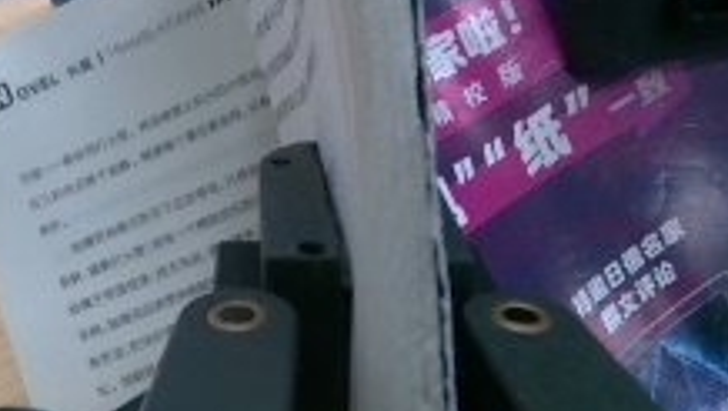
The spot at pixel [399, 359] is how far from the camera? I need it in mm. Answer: 71 millimetres
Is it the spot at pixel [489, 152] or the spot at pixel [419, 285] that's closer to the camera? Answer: the spot at pixel [419, 285]
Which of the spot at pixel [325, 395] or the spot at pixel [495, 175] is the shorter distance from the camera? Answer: the spot at pixel [325, 395]
